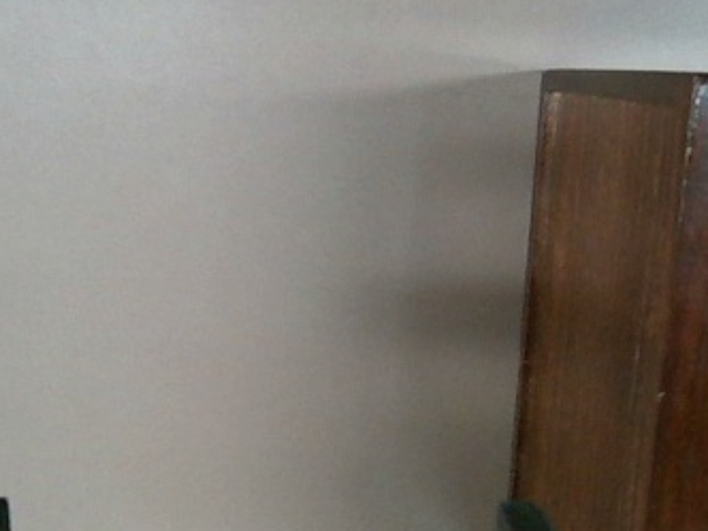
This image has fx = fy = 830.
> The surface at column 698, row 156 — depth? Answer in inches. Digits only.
11.2
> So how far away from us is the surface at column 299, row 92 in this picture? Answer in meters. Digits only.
0.485
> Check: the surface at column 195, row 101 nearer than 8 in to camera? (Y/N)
N
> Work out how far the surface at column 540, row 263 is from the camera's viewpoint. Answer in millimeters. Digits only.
488
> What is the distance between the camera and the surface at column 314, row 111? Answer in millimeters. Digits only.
488
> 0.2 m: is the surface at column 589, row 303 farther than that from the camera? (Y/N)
Y
